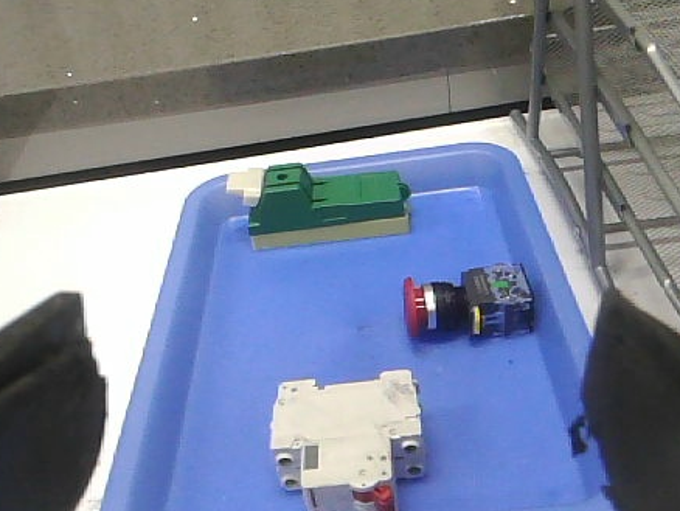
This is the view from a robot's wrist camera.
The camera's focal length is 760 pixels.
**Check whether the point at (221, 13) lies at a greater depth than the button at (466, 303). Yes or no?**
yes

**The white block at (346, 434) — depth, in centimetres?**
39 cm

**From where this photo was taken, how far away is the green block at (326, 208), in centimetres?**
55 cm

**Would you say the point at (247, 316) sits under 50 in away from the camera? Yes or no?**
yes

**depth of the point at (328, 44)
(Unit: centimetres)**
63 cm

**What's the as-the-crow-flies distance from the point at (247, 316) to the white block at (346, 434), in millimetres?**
154 mm

